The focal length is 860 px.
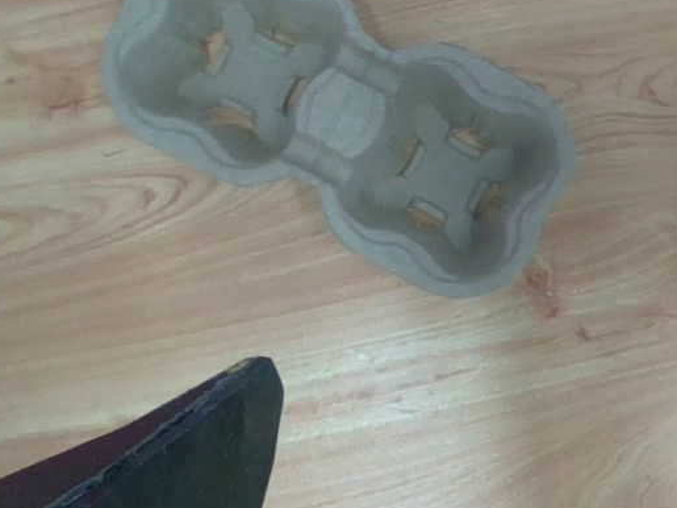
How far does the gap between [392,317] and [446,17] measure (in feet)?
0.507

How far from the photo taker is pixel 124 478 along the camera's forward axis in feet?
0.319

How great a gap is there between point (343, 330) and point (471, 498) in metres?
0.108

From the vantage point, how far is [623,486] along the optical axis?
16.51 inches

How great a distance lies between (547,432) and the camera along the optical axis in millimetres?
425

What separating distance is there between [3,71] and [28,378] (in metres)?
0.152

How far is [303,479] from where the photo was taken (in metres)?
0.444

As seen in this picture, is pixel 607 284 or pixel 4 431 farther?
pixel 4 431

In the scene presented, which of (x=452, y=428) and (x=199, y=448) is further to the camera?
(x=452, y=428)

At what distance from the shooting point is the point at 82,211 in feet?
1.511

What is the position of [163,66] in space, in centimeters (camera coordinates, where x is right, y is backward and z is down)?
(-7.9, -43.0, -8.8)

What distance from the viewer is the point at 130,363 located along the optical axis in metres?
0.457

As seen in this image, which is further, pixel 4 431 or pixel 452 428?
pixel 4 431

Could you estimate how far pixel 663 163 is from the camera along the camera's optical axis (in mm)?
417

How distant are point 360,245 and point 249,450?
0.855 ft

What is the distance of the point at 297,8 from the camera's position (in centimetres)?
41.2

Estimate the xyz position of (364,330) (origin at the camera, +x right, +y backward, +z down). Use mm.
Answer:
(15, -440, 39)
